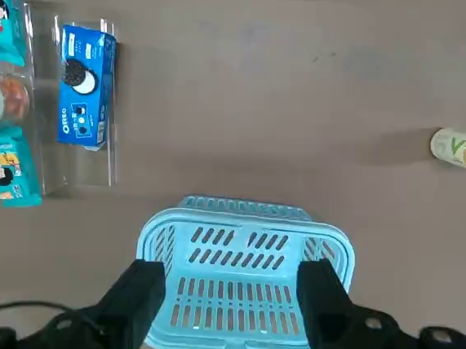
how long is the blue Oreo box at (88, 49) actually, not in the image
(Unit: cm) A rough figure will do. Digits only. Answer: 17
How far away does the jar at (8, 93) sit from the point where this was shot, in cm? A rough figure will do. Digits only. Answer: 42
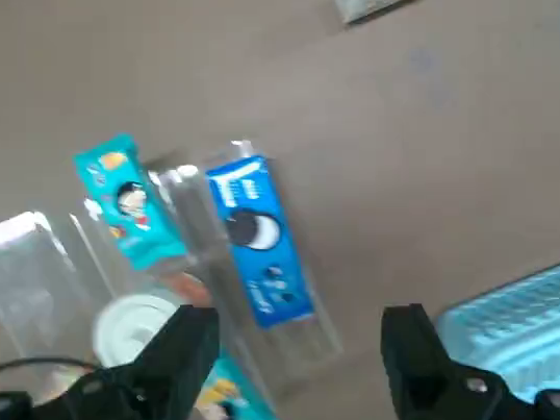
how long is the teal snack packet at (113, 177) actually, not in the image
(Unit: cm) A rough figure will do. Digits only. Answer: 12
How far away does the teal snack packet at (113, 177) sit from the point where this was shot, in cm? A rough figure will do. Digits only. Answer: 37
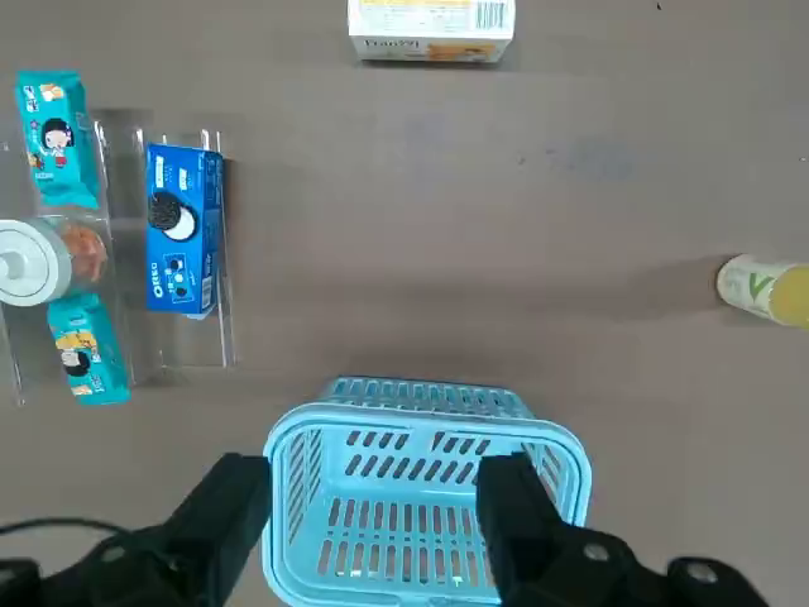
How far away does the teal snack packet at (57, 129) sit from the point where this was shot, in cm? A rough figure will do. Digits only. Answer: 45
